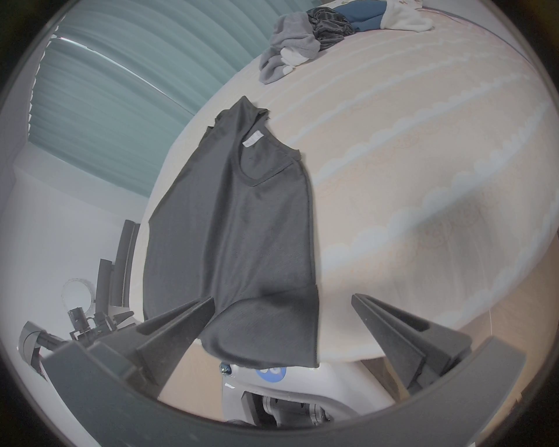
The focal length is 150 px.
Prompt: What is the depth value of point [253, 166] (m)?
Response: About 0.200m.

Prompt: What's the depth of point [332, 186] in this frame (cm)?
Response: About 12.9cm.

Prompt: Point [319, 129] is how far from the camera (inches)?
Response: About 6.3in.

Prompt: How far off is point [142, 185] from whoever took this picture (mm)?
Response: About 1836mm.

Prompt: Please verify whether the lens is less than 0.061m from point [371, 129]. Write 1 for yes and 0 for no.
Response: 0

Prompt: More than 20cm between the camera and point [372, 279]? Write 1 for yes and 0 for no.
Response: 0

